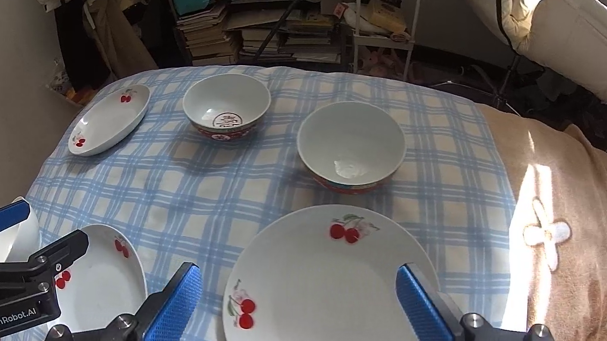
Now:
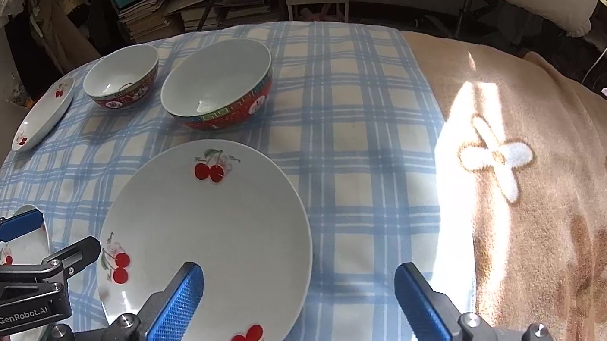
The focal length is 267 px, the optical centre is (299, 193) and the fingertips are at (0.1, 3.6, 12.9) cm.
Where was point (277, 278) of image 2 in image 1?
[403, 326]
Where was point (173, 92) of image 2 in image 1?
[309, 148]
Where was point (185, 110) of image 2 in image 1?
[326, 171]
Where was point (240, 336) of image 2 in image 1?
out of view
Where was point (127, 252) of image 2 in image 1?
[252, 299]
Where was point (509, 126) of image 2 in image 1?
[557, 207]
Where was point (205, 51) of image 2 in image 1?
[332, 108]
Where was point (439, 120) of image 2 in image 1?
[513, 203]
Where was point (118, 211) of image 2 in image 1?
[249, 260]
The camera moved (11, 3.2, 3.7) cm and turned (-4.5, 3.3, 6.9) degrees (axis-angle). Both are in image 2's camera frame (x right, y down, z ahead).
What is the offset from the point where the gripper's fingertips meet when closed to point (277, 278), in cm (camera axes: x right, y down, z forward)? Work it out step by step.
Match in image 1: (403, 326)
Lens distortion: too large to triangulate
Estimated depth ≈ 18.1 cm
Right of the camera ≈ -1.6 cm
Down from the camera ≈ 6.0 cm
From the fingertips = (right, down, depth) − fingertips = (-1.6, 6.0, 18.1) − (0.1, 3.6, 12.9) = (-1.7, 2.4, 5.2) cm
Between the fingers? no
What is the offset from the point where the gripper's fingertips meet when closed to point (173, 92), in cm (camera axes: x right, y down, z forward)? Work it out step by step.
Match in image 1: (309, 148)
Lens distortion: too large to triangulate
Estimated depth ≈ 23.0 cm
Right of the camera ≈ -12.5 cm
Down from the camera ≈ -9.9 cm
From the fingertips = (right, down, depth) − fingertips = (-12.5, -9.9, 23.0) − (0.1, 3.6, 12.9) = (-12.6, -13.5, 10.1) cm
Between the fingers? no
